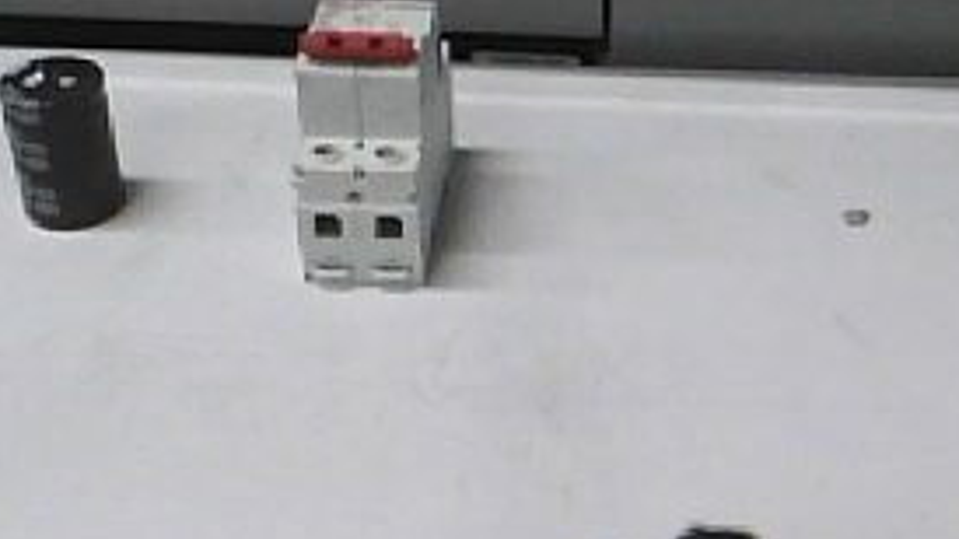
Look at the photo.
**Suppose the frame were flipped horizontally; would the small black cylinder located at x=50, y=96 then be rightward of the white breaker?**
yes

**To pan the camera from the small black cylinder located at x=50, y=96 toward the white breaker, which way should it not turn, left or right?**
left

